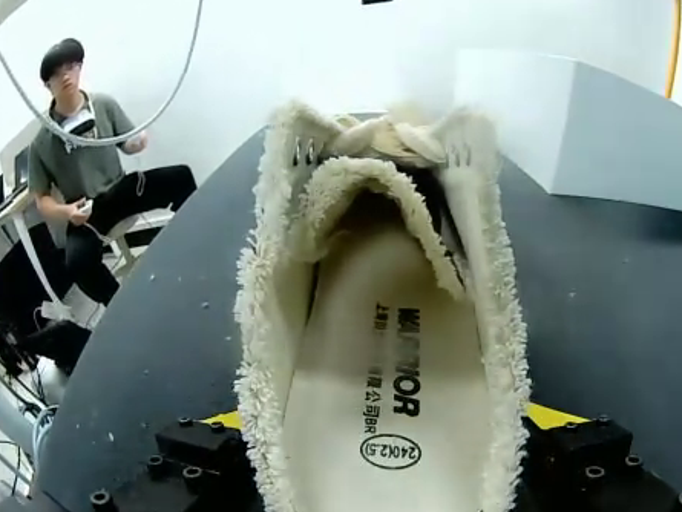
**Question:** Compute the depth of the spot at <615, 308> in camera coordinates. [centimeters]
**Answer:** Estimated at 14.0 cm.

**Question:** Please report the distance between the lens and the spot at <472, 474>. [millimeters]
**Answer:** Depth: 67 mm.

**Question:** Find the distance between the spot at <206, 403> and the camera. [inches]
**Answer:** I'd estimate 4.9 in.

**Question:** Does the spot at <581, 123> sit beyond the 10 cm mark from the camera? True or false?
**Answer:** true

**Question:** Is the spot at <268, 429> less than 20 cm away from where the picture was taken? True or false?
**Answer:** true

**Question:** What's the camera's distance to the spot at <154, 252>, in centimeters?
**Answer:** 23.9 cm from the camera.

